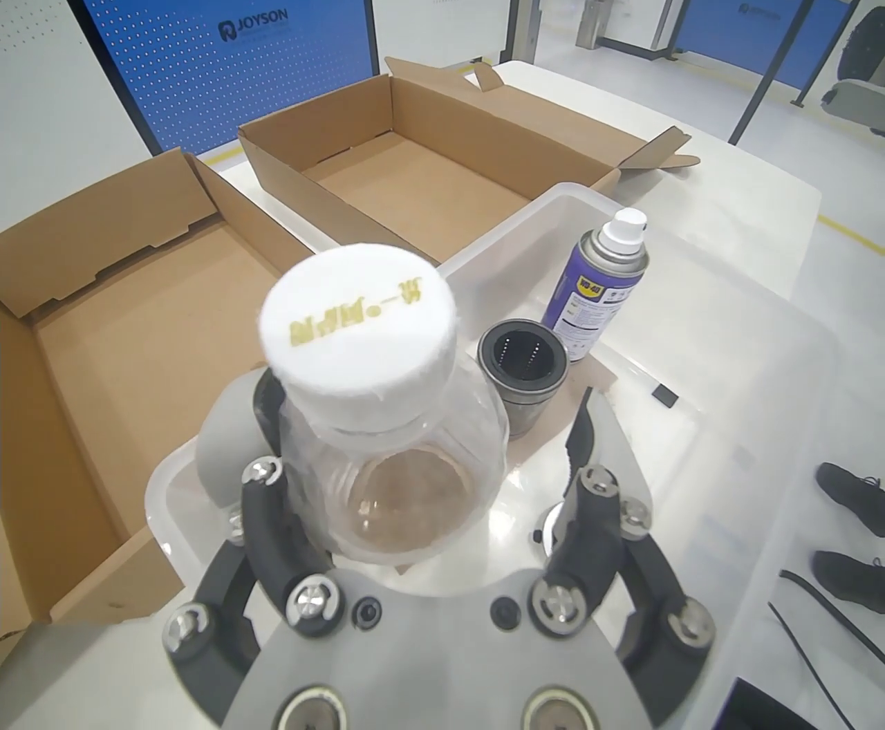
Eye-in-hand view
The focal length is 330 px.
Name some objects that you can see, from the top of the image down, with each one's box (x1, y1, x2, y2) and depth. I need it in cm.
- open cardboard box: [239, 59, 700, 263]; 41.3 cm
- translucent plastic bin: [146, 183, 836, 730]; 24.1 cm
- purple spray can: [541, 208, 649, 362]; 18.3 cm
- black metal cylinder: [477, 319, 568, 440]; 20.6 cm

